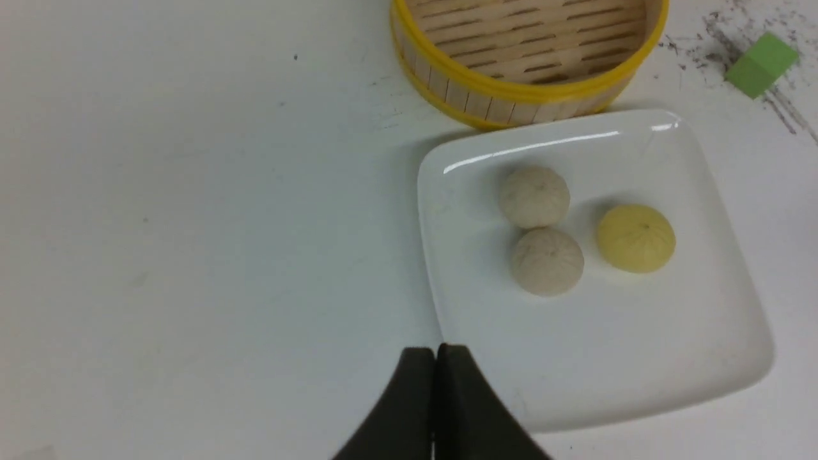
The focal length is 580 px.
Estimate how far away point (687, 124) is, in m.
0.467
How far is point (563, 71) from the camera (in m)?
0.472
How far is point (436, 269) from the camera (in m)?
0.440
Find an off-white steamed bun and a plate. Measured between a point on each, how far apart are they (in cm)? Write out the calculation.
Off-white steamed bun: pixel (535, 197), depth ≈ 42.2 cm
Plate: pixel (623, 350), depth ≈ 43.1 cm
Offset across the image ≈ 13.2 cm
Depth offset = 43.1 - 42.2 = 0.9 cm
Distance = sqrt(offset across the image^2 + depth offset^2) = sqrt(13.2^2 + 0.9^2) = 13.2 cm
